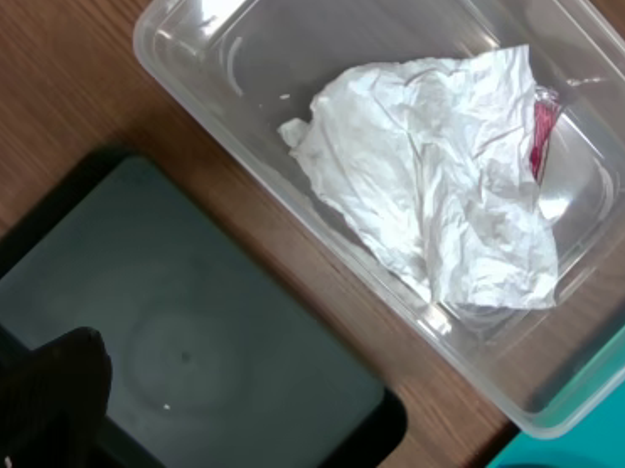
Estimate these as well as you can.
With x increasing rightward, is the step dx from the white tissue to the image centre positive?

No.

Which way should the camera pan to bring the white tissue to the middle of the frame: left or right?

Right.

